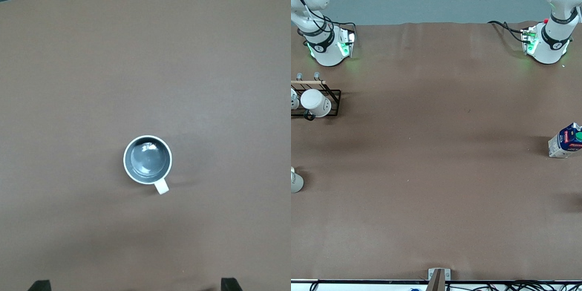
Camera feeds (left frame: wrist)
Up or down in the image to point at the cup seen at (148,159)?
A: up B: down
A: up
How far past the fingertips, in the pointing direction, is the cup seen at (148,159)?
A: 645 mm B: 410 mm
B: 410 mm
